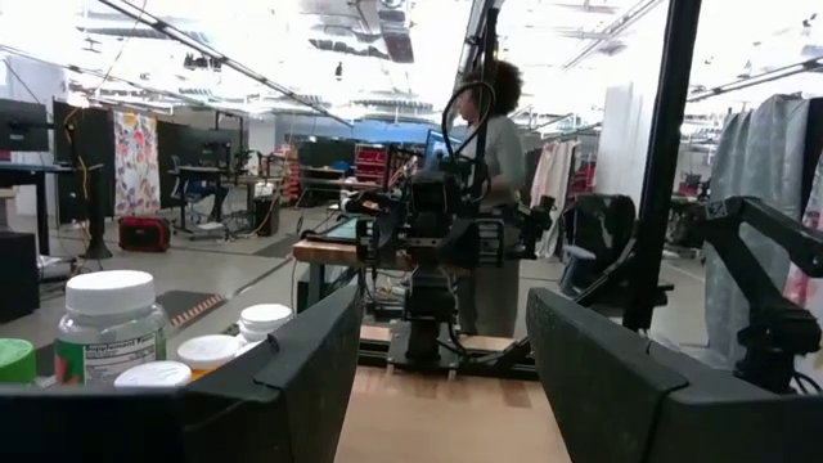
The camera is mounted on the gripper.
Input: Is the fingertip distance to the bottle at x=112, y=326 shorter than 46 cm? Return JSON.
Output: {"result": true}
